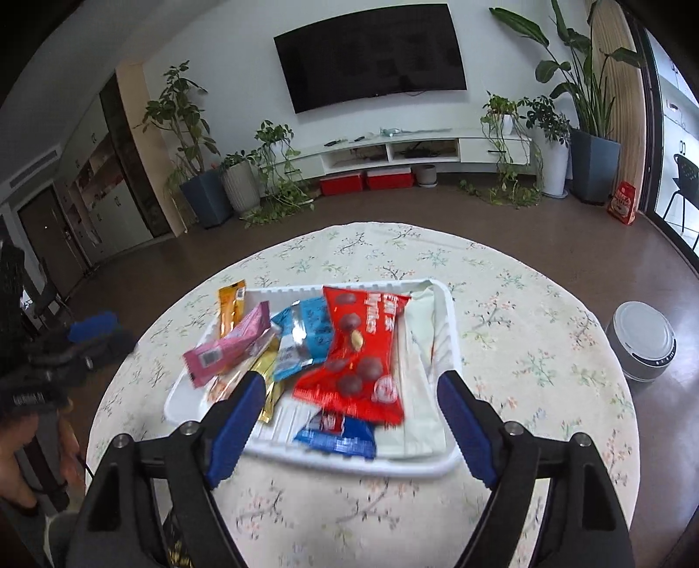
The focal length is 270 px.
Tell me how far into the scene point column 324, row 224 sits, measured from the camera. Use a full sentence. Answer: In camera coordinates, point column 324, row 224 has a depth of 165.3 centimetres.
Based on this photo, what's the distance between point column 212, row 147 and point column 487, row 465? Use a full sentence. Answer: The vector from point column 212, row 147 to point column 487, row 465 has a length of 259.1 centimetres.
I need to know: is point column 221, row 302 over 68 centimetres from the camera? Answer: No.
Looking at this photo, what's the depth of point column 244, row 219? Use a full sentence. Answer: From where the picture was taken, point column 244, row 219 is about 212.0 centimetres away.
Who's farther from the camera here, point column 203, row 382 or point column 487, row 465? Use a full sentence. Answer: In this photo, of point column 203, row 382 and point column 487, row 465, the more distant one is point column 203, row 382.
Between point column 311, row 427 and point column 212, row 147, what's closest to the camera? Use a full sentence. Answer: Of the two, point column 311, row 427 and point column 212, row 147, the one nearest the camera is point column 311, row 427.
what is distance between point column 324, row 224 and point column 221, row 302
Use a full sentence. Answer: In the real scene, point column 324, row 224 and point column 221, row 302 are separated by 144.1 centimetres, point to point.
